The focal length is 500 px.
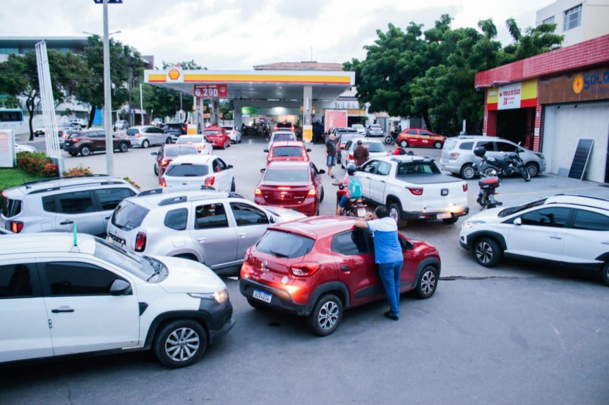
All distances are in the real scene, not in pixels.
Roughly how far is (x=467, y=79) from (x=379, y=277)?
24.3 meters

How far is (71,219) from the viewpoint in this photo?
995 cm

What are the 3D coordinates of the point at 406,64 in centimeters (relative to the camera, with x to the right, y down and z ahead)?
(822, -1117, 4062)

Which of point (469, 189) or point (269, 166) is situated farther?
point (469, 189)

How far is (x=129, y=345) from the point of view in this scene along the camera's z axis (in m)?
5.63

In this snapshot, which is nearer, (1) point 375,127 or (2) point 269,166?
(2) point 269,166

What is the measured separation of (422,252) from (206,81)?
3514cm

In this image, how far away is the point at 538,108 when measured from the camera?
22.5 meters

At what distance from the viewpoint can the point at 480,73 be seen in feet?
88.1

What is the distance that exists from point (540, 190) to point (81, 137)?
2605 cm

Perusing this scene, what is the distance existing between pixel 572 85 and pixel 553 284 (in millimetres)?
13498

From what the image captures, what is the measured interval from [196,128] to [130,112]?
24.3m

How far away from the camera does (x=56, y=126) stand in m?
19.3

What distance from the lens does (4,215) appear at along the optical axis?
32.5 feet

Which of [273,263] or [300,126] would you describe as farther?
[300,126]

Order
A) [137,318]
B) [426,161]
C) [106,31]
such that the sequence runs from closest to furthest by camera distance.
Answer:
[137,318] < [426,161] < [106,31]

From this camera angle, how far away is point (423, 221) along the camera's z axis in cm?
1401

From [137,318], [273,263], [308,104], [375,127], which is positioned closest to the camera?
[137,318]

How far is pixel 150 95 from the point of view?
232ft

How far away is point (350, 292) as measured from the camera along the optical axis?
23.0 feet

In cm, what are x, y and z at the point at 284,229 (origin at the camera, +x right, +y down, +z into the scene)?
(-28, 38, 716)

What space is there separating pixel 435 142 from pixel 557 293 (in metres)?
30.9

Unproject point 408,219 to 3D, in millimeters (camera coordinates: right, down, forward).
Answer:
(2576, 417, 12430)
